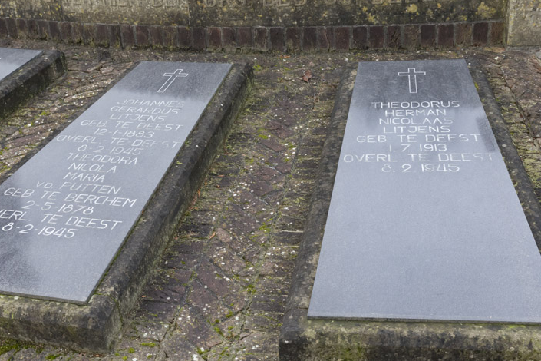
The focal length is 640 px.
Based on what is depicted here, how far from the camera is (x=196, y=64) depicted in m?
5.28

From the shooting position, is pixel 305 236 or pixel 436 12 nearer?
pixel 305 236

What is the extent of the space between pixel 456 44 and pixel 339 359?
3.68 metres

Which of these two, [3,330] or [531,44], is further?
[531,44]

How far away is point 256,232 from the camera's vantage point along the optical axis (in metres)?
3.68

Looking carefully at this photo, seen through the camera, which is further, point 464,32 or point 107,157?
point 464,32

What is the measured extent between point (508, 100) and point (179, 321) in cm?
302

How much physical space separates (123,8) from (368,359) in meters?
4.23

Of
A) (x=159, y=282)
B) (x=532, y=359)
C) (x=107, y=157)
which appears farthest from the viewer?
(x=107, y=157)

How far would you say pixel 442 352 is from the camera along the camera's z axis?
2.61 metres

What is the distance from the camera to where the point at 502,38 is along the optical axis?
5510 mm

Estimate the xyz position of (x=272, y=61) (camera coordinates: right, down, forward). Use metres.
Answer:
(0.01, -1.05, 5.66)

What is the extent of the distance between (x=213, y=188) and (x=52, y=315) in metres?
1.48

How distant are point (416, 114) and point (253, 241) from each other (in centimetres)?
147

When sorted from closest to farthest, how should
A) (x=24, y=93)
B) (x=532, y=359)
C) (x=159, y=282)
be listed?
(x=532, y=359), (x=159, y=282), (x=24, y=93)

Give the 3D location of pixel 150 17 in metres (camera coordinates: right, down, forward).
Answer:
(-1.09, -1.47, 5.75)

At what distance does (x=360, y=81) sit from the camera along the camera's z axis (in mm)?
4839

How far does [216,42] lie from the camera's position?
18.9 ft

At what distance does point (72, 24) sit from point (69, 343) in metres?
3.88

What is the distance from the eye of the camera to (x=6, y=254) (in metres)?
3.19

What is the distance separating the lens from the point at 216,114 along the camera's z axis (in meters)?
4.49

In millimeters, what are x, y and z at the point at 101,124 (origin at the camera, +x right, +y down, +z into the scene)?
(-1158, -381, 4358)

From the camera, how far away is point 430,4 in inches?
213
